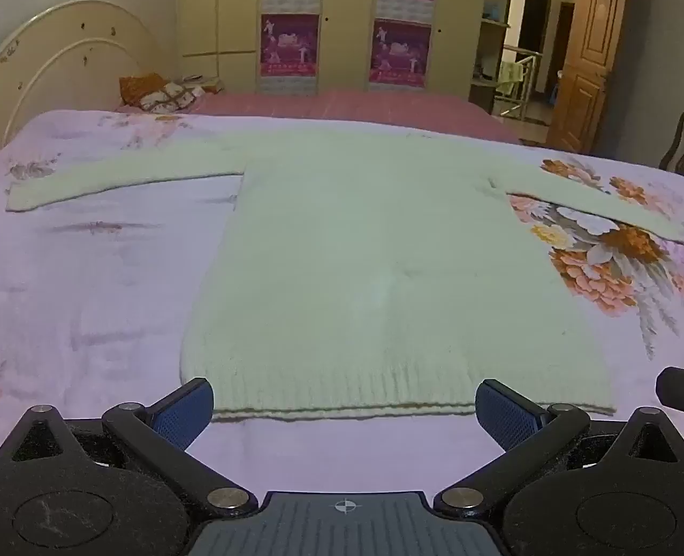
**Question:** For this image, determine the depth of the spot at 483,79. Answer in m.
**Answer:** 2.816 metres

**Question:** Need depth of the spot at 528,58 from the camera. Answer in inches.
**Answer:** 162.3 inches

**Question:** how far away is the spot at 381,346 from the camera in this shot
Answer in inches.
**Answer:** 12.3 inches

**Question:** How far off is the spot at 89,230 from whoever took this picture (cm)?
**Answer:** 41.4 centimetres

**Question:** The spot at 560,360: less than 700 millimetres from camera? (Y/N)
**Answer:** Y

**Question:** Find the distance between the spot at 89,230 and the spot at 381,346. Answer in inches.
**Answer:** 14.6 inches

